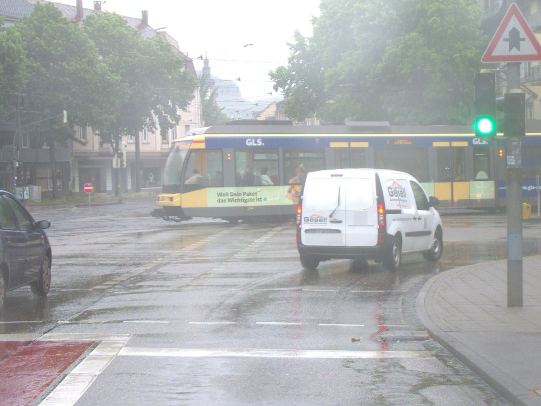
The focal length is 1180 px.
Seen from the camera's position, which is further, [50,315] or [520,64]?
[520,64]

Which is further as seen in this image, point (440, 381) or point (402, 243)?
point (402, 243)

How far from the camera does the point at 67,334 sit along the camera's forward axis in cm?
1180

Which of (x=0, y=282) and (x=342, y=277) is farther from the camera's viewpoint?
(x=342, y=277)

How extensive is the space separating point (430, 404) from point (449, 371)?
1499 millimetres

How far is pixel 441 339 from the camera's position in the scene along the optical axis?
39.6 feet

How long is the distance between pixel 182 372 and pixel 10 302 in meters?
4.36

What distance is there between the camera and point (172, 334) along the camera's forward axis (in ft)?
40.2

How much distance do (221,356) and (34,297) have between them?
3242 mm

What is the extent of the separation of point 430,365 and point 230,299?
5.96 m

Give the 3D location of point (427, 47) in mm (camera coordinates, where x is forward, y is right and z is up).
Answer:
(61277, 8196, 8032)

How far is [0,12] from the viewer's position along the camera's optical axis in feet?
261

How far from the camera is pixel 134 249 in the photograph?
85.6ft

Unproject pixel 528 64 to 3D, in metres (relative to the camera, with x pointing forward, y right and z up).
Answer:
(14.67, 3.22, 1.72)

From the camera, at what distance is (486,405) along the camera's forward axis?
8446 mm

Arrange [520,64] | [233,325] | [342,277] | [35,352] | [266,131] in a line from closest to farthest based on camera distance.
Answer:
[35,352] → [233,325] → [520,64] → [342,277] → [266,131]

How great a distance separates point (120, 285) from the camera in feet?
57.5

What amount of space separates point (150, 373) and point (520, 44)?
7.34m

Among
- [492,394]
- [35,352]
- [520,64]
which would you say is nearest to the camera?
[492,394]

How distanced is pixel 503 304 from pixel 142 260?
9.64 metres

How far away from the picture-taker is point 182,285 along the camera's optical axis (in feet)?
58.4

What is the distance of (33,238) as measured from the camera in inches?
577

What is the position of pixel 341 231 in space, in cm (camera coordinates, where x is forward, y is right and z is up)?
(2019, 122, -49)
